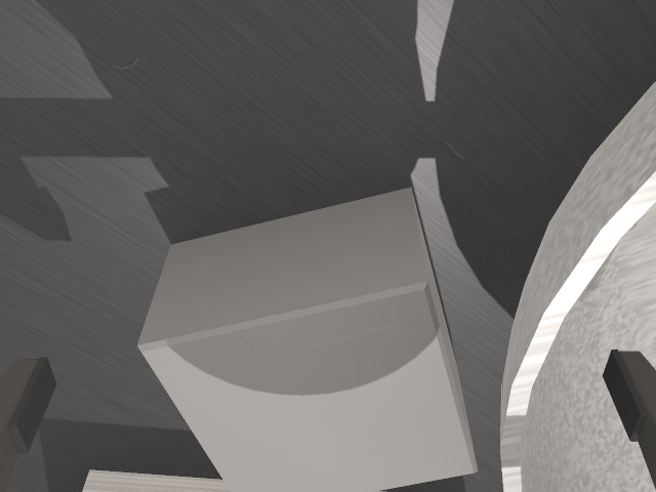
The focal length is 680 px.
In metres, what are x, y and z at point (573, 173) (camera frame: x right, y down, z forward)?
(0.053, -0.016, 0.143)

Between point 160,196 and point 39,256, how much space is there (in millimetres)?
34

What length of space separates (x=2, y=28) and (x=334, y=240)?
0.072 metres

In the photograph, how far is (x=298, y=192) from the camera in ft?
0.480

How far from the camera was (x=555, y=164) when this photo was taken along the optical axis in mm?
141

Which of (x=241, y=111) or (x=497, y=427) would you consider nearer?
(x=241, y=111)

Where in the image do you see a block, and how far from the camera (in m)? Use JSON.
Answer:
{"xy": [313, 352], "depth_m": 0.127}

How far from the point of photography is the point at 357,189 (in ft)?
0.478

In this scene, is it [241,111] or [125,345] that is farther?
[125,345]

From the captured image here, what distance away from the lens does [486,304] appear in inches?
6.48

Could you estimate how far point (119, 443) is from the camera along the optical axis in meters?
0.196

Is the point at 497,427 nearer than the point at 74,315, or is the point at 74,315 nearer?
the point at 74,315

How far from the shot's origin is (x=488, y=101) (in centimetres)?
13.3

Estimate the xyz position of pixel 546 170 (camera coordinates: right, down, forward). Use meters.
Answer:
(0.047, -0.016, 0.142)

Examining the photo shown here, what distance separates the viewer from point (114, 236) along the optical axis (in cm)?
15.3

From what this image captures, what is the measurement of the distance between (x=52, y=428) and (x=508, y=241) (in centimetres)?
13.4

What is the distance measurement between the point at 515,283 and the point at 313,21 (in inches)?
3.07

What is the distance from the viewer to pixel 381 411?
0.137 metres
